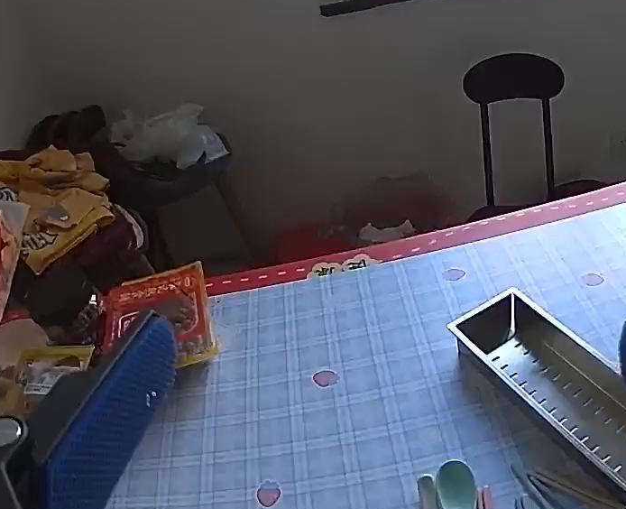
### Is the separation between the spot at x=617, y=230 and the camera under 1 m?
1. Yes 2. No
1.

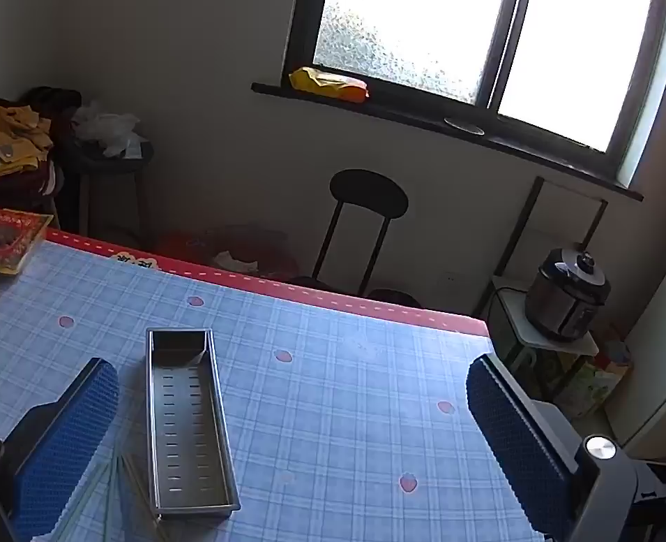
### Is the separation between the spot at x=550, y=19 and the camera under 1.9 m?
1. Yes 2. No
1.

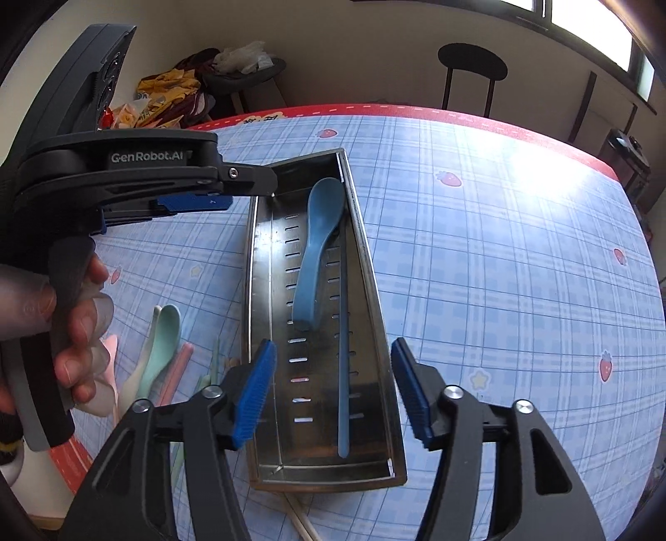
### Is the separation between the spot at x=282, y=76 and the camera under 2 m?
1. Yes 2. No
1.

